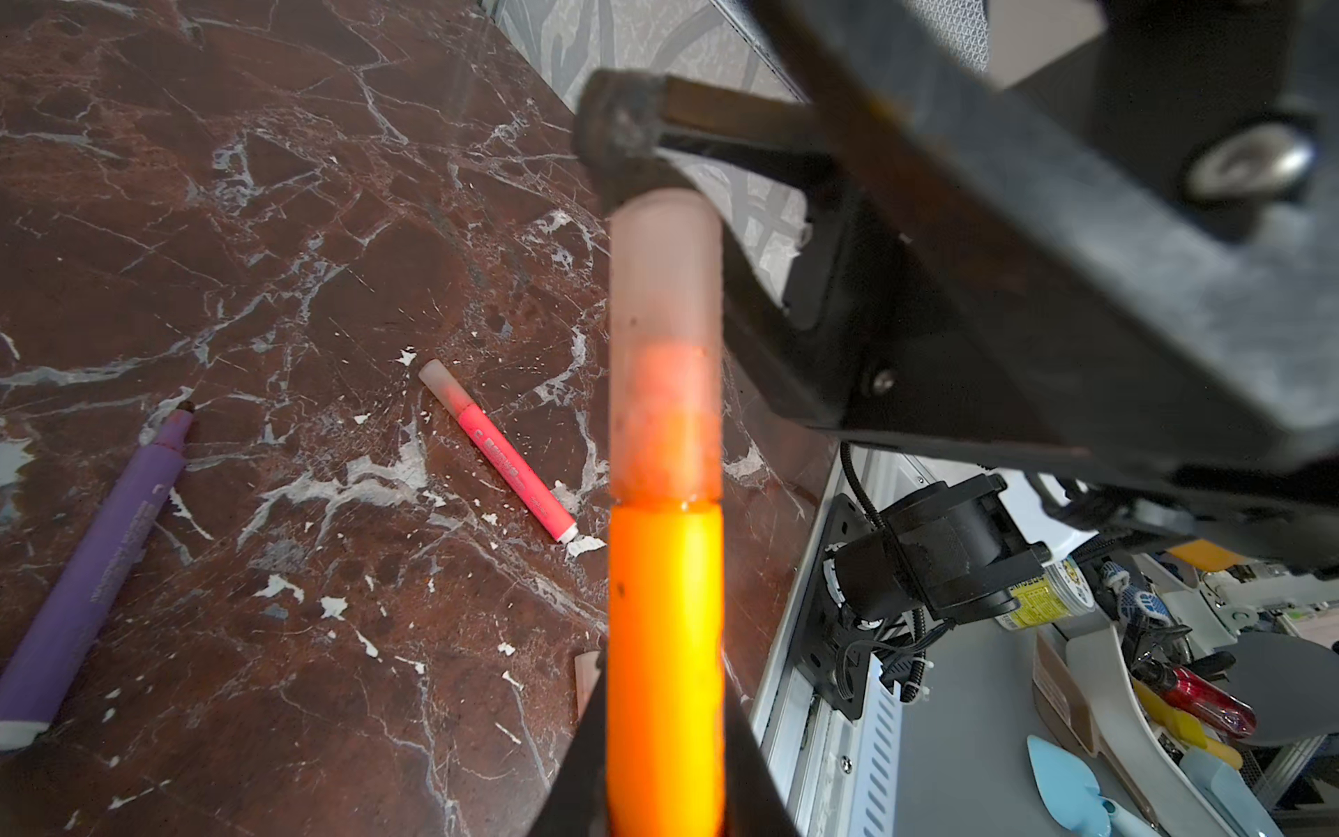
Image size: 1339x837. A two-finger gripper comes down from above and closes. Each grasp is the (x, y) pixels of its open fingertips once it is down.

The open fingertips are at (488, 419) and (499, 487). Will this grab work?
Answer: No

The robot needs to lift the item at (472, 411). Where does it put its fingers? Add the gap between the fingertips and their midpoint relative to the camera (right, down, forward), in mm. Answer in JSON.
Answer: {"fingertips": [[474, 470], [517, 441]], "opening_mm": 35, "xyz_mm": [-107, 23, 294]}

